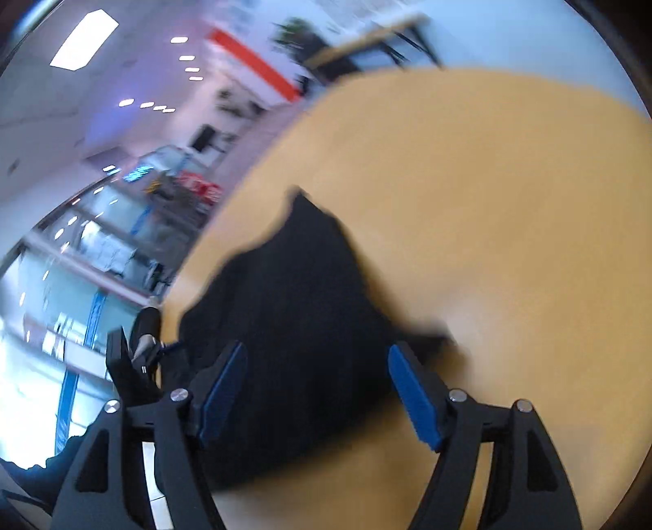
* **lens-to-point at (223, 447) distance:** 24.1cm.
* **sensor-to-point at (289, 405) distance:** 21.2cm.
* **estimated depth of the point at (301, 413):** 19.9cm.
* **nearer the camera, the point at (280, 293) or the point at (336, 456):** The point at (336, 456).
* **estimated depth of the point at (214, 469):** 23.0cm.
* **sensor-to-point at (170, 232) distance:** 356.6cm.
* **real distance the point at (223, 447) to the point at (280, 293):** 20.8cm.
